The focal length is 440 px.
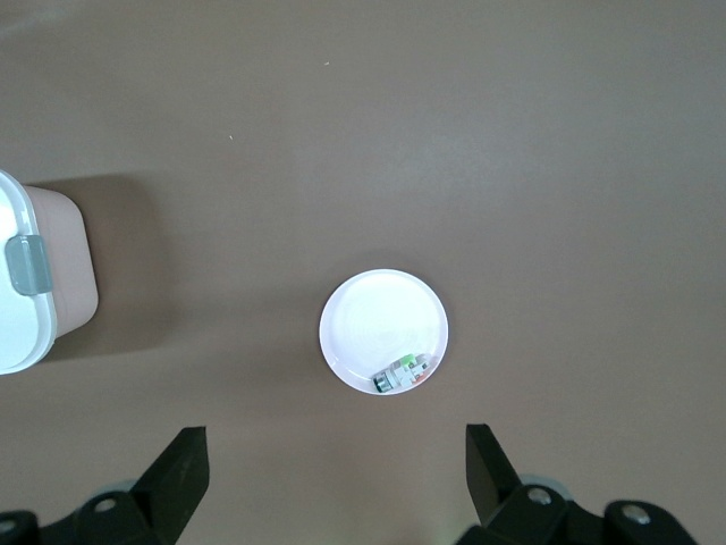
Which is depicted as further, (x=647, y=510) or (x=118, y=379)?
(x=118, y=379)

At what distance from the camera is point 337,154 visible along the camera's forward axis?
0.618 metres

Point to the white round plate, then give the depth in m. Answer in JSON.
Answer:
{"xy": [374, 312], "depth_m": 0.642}

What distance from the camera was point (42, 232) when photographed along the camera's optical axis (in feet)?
1.647

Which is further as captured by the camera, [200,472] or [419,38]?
[419,38]

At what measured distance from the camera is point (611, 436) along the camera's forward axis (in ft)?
2.192

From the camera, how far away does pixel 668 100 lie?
0.606 meters

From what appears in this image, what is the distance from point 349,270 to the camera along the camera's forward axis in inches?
25.12

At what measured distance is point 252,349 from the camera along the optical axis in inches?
25.70

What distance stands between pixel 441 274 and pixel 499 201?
0.132 meters

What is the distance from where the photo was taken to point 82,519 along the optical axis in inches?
3.91

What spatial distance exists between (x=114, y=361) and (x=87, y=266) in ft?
0.490

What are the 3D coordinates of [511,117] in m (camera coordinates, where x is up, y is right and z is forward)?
(0.219, 0.203, 0.610)

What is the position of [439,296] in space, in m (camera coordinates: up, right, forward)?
(-0.033, 0.108, 0.642)

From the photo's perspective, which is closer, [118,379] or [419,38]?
[419,38]

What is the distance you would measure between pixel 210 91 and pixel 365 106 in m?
0.217

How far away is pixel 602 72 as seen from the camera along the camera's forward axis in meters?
0.602

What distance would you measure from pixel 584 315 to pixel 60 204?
743mm
